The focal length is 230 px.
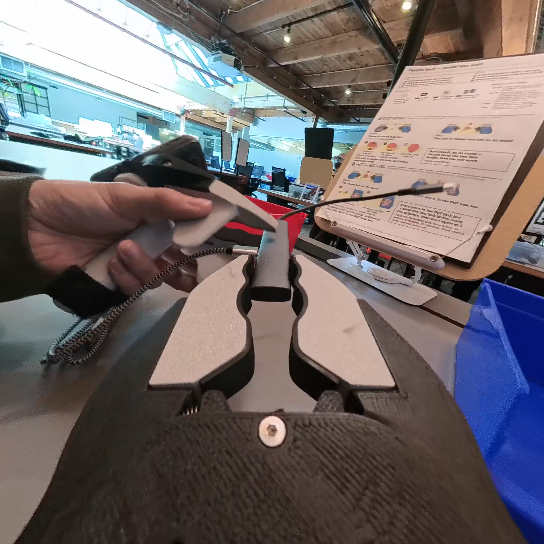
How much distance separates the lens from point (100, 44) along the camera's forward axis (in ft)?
15.622

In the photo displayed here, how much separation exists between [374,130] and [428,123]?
0.103 m

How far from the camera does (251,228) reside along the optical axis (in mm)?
417

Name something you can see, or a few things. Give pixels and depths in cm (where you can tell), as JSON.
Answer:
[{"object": "blue bin", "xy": [506, 368], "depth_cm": 13.5}, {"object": "braided usb-c cable", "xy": [118, 309]}, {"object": "hub", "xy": [272, 259], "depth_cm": 13.7}, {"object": "red bin", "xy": [277, 214]}, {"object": "instruction sheet", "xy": [441, 176], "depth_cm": 41.5}, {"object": "table", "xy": [412, 325], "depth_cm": 36.7}]

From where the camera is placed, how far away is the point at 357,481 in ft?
0.141

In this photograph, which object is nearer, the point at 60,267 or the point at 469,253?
the point at 60,267

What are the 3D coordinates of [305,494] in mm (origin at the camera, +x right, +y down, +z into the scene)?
(6, 41, 42)

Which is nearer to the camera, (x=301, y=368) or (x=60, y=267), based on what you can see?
(x=301, y=368)

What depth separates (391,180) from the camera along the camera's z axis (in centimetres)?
46.0

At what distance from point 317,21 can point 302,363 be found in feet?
19.503

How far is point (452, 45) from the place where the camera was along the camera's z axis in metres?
3.671

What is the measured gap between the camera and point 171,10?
3.971m

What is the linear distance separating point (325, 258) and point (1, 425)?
0.572 meters

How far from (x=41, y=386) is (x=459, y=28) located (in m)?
5.282

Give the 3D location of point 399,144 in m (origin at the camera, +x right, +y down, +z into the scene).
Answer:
(0.266, -0.265, 0.476)

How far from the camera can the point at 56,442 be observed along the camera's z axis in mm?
136

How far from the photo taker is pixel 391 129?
49.9 centimetres

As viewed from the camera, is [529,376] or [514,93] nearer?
[529,376]
